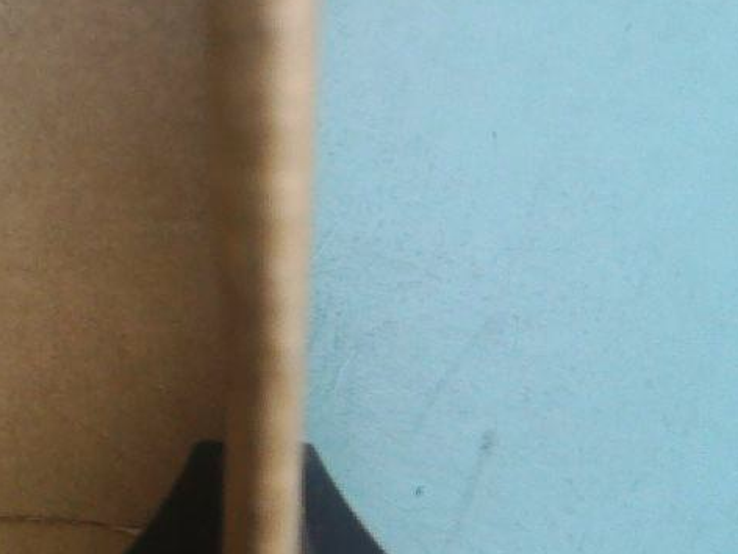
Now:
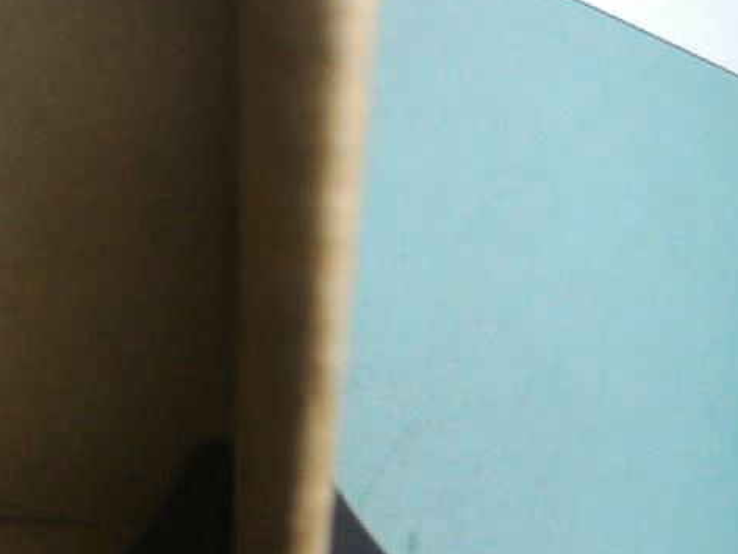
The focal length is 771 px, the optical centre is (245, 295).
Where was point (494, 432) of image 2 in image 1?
[596, 328]
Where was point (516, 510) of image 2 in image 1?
[617, 414]
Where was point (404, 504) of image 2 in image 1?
[480, 402]
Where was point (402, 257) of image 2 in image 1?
[495, 134]
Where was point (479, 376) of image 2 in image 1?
[581, 266]
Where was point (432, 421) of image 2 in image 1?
[519, 315]
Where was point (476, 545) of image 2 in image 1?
[563, 448]
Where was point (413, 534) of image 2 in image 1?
[488, 434]
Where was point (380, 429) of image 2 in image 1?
[457, 322]
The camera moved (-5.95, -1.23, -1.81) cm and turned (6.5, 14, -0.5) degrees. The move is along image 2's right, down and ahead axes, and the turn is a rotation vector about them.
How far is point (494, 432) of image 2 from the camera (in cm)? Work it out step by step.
Same point in image 1: (596, 328)
Lens distortion: small
With the camera's turn undone = (596, 328) rotated by (-6.5, -14, 0.5) degrees = (389, 413)
Parallax in x = 389 - 494 = -105 px
Pixels from centre = 389 - 245 = 144 px
Depth = (focal length * move right - pixels from centre * move ahead) / parallax = (771 * (-5.95) - 144 * (-1.81)) / (-105) = (-4587.45 - (-260.64)) / (-105) = -4326.81 / (-105) = 41.2 cm
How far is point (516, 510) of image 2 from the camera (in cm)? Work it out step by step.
Same point in image 1: (617, 414)
Lens distortion: small
With the camera's turn undone = (617, 414) rotated by (-6.5, -14, 0.5) degrees = (410, 495)
Parallax in x = 410 - 516 = -106 px
Pixels from centre = 410 - 245 = 165 px
Depth = (focal length * move right - pixels from centre * move ahead) / parallax = (771 * (-5.95) - 165 * (-1.81)) / (-106) = (-4587.45 - (-298.65)) / (-106) = -4288.8 / (-106) = 40.5 cm
